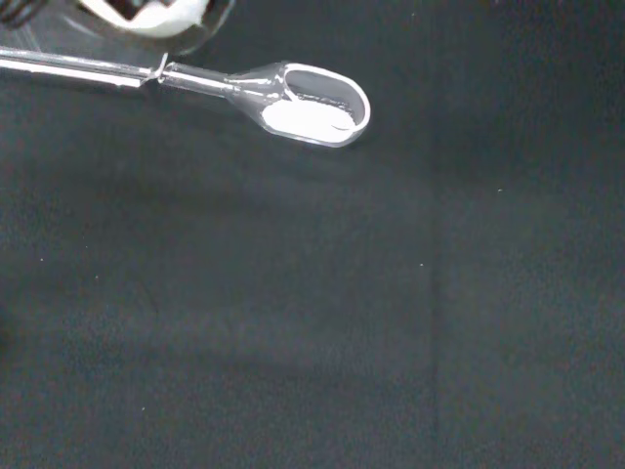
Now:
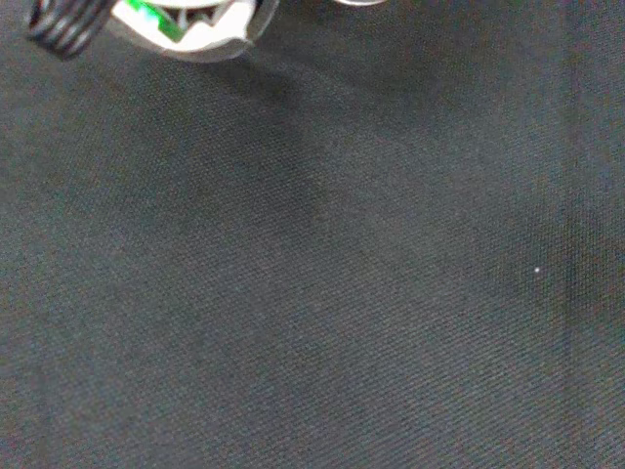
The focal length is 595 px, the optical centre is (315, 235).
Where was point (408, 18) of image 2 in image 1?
[360, 149]
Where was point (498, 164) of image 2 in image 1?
[405, 216]
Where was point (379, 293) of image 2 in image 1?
[354, 278]
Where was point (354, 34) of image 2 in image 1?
[335, 161]
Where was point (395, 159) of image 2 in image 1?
[358, 219]
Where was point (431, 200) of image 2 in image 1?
[375, 236]
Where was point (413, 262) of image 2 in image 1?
[368, 263]
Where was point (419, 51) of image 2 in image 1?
[366, 165]
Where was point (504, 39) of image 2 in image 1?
[407, 154]
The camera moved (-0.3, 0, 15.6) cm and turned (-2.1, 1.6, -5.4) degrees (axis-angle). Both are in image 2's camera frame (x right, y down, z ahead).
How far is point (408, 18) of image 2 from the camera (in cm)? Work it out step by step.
In image 1: (360, 149)
Lens distortion: small
With the camera's turn undone = (360, 149) rotated by (2.1, -1.6, 5.4) degrees = (353, 131)
Disparity in y = 131 - 18 = 113 px
Pixels from centre = 131 - 235 = -104 px
Depth = (focal length * move down - pixels from centre * move ahead) / disparity = (595 * 0 - (-104) * 15.6) / 113 = (0 - (-1622.4)) / 113 = 1622.4 / 113 = 14.4 cm
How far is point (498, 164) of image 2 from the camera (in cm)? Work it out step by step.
In image 1: (405, 216)
Lens distortion: small
With the camera's turn undone = (405, 216) rotated by (2.1, -1.6, 5.4) degrees = (391, 202)
Disparity in x = 391 - 498 = -107 px
Pixels from centre = 391 - 315 = 76 px
Depth = (focal length * move right - pixels from centre * move ahead) / disparity = (595 * (-0.3) - 76 * 15.6) / (-107) = (-178.5 - 1185.6) / (-107) = -1364.1 / (-107) = 12.7 cm
